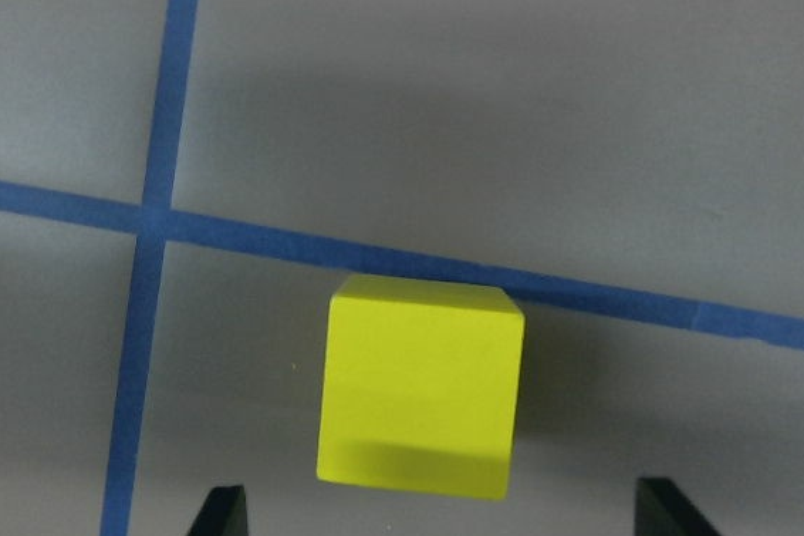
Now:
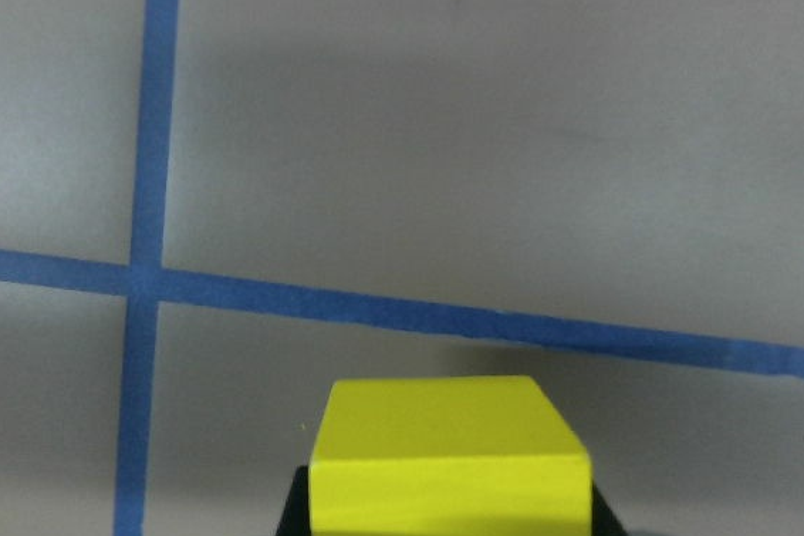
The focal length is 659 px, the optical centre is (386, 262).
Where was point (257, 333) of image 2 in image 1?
[255, 275]
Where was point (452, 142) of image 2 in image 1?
[445, 104]
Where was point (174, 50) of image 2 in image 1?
[194, 9]
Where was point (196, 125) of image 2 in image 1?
[211, 78]
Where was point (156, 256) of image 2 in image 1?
[167, 198]
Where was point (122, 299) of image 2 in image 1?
[132, 236]
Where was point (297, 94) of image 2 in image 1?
[305, 54]
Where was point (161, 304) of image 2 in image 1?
[167, 243]
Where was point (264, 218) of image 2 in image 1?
[268, 167]
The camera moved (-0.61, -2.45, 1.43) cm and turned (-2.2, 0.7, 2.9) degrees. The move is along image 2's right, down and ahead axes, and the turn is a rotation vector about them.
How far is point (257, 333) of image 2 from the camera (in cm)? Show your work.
Match in image 1: (255, 275)
Lens distortion: small
Corrected for the turn = (255, 275) rotated by (2.2, -0.7, -2.9) degrees = (247, 257)
Shift in y = 257 - 333 = -76 px
Pixels from centre = 257 - 262 = -5 px
Depth = (focal length * move down - pixels from centre * move ahead) / shift = (659 * (-2.45) - (-5) * 1.43) / (-76) = (-1614.55 - (-7.15)) / (-76) = -1607.4 / (-76) = 21.2 cm
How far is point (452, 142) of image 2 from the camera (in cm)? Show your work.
Match in image 1: (445, 104)
Lens distortion: small
Corrected for the turn = (445, 104) rotated by (2.2, -0.7, -2.9) degrees = (429, 75)
Shift in y = 75 - 142 = -67 px
Pixels from centre = 75 - 262 = -187 px
Depth = (focal length * move down - pixels from centre * move ahead) / shift = (659 * (-2.45) - (-187) * 1.43) / (-67) = (-1614.55 - (-267.41)) / (-67) = -1347.14 / (-67) = 20.1 cm
